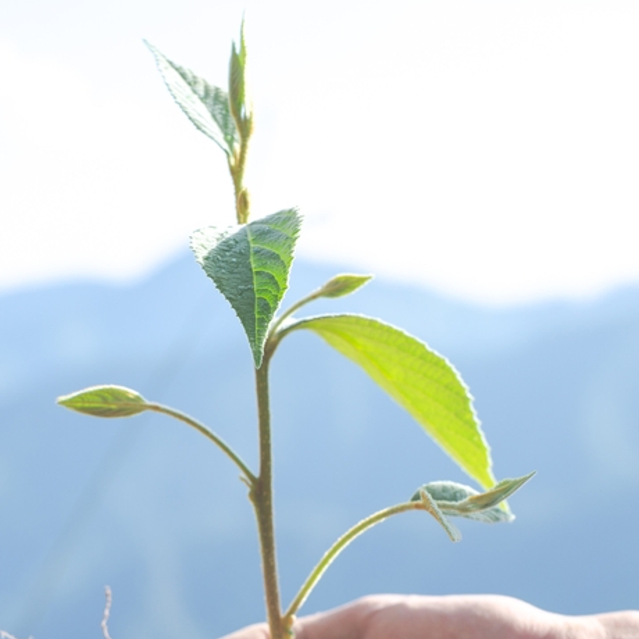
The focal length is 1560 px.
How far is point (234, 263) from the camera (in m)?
0.416
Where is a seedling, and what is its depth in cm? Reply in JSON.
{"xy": [347, 334], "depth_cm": 49.0}
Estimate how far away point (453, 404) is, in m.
0.483
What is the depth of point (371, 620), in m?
0.559
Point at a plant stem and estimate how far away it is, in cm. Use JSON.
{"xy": [268, 534], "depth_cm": 48.4}
